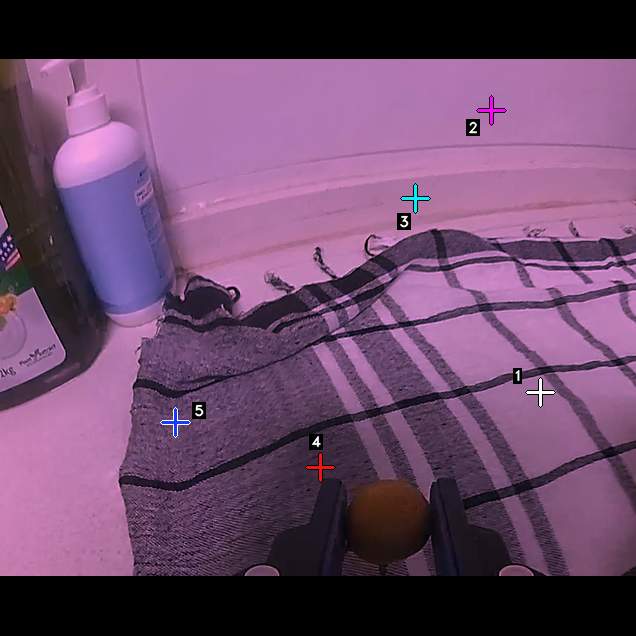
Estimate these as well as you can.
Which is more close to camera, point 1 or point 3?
point 1
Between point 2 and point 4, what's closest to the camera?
point 4
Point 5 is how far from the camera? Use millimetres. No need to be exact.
221 millimeters
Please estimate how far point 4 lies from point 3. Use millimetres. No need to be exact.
250 millimeters
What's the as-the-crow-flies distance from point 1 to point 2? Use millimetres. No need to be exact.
261 millimeters
